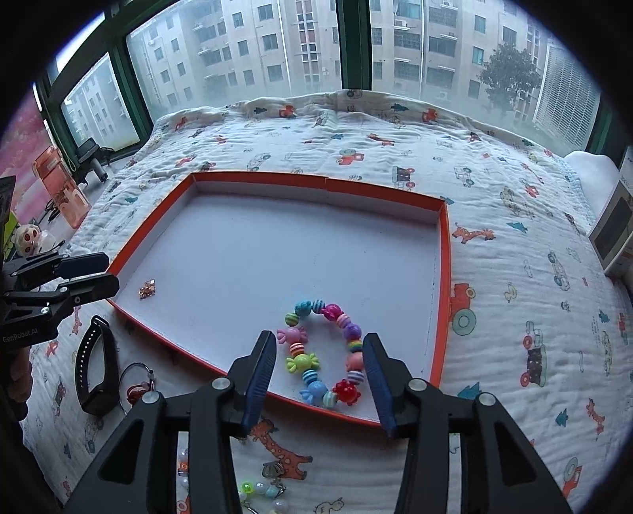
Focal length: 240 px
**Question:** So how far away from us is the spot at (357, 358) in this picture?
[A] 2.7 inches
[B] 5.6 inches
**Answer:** B

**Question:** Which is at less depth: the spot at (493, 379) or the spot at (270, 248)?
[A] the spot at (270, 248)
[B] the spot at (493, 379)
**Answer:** B

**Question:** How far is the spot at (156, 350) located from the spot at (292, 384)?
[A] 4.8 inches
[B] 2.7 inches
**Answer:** A

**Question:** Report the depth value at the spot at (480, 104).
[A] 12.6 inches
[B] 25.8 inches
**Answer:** A

